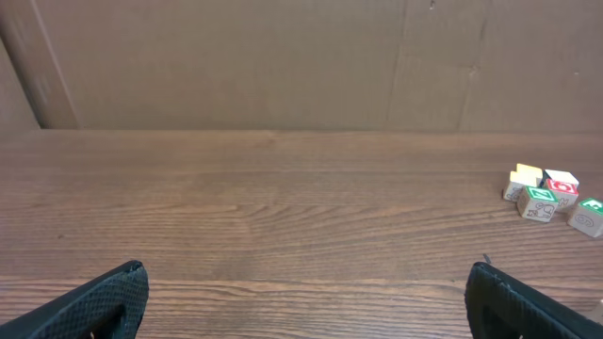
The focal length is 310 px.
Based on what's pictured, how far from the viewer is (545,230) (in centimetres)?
36.1

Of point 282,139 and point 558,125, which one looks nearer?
point 282,139

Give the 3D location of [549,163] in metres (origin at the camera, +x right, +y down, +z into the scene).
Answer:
(0.409, -0.012, 0.502)

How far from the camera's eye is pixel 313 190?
0.431 metres

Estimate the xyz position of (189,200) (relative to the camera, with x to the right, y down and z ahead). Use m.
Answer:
(-0.152, 0.040, 0.409)

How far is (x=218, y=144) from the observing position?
0.557 metres

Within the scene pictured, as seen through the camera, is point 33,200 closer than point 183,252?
No

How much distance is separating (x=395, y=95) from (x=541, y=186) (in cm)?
28.6

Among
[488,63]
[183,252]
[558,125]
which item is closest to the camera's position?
[183,252]

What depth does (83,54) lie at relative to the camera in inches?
22.49

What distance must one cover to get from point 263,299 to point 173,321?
0.077m

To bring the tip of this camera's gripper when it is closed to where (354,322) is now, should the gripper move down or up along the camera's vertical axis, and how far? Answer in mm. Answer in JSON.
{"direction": "down", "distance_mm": 96}

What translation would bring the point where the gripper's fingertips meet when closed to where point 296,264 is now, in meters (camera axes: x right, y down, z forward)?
(-0.006, 0.063, 0.221)

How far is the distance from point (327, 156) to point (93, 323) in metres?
0.464

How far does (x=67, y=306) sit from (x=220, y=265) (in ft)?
0.857

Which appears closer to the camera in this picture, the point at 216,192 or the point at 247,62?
the point at 216,192

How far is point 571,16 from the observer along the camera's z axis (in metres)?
0.519

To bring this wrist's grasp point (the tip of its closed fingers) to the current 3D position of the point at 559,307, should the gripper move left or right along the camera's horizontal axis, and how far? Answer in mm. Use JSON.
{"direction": "right", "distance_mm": 57}

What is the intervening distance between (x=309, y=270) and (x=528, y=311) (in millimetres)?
257

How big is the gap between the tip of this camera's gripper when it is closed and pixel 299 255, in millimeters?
237

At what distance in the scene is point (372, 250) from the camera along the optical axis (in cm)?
33.2

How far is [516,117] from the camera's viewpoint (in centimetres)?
60.4

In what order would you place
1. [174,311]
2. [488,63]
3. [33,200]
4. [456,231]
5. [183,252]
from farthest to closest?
[488,63] > [33,200] > [456,231] > [183,252] > [174,311]

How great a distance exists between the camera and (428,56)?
0.551 meters

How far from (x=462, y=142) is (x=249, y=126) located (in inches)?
16.30

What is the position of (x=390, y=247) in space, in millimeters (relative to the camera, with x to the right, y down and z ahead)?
(96, 85, 337)

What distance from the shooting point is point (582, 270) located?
12.17 inches
